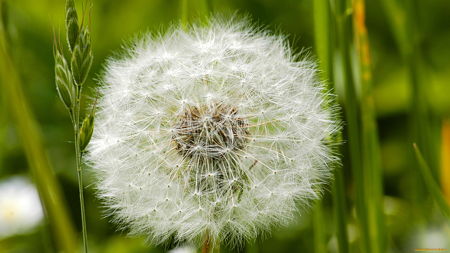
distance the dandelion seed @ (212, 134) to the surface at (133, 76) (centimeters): 2.2
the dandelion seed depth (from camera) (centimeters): 9.0
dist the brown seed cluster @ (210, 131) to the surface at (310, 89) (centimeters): 2.3
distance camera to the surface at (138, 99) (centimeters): 9.5
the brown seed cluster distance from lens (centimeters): 9.0
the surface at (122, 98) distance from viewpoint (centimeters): 9.6
